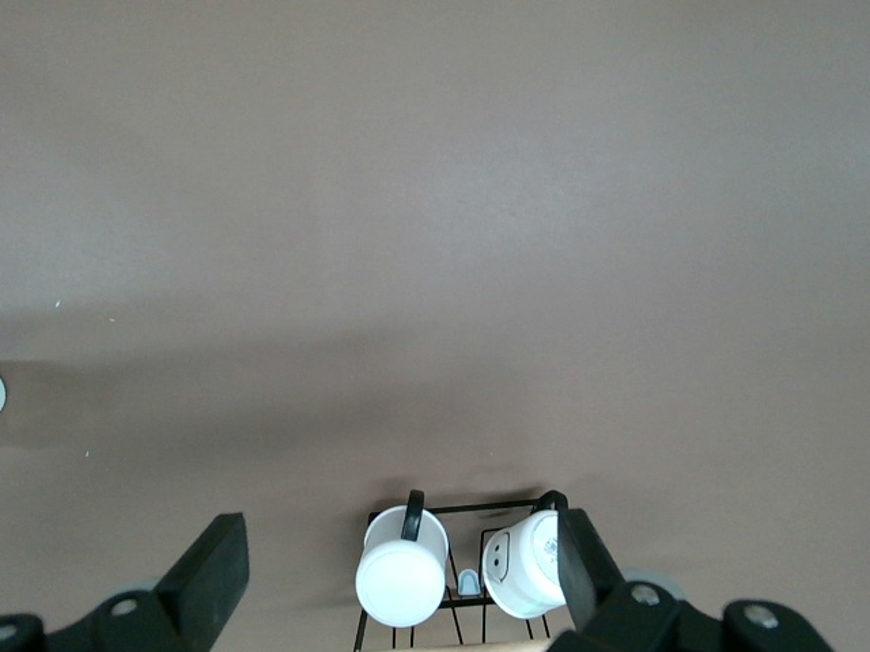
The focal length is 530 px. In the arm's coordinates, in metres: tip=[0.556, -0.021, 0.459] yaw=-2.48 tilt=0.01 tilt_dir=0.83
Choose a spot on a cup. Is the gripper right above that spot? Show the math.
Cup: at (400, 573)
Going straight down, the gripper lands at: (430, 333)
Offset right in the image: about -0.029 m
Offset up in the image: about -0.210 m
Image right, in the arm's axes = (cos(yaw), sin(yaw)) = (cos(-2.48), sin(-2.48)) = (-0.789, -0.614)
Image up, in the arm's axes = (-sin(yaw), cos(yaw)) = (0.614, -0.789)
Move = offset right * image right + offset up * image up = -0.029 * (-0.789, -0.614) + (-0.210) * (0.614, -0.789) = (-0.106, 0.183) m
New position = tip + move = (0.556, -0.021) + (-0.106, 0.183) = (0.450, 0.162) m
Length of the move = sqrt((-0.106)^2 + 0.183^2) = 0.211 m
Lined up (within 0.02 m)? 0.211 >= 0.02, so no
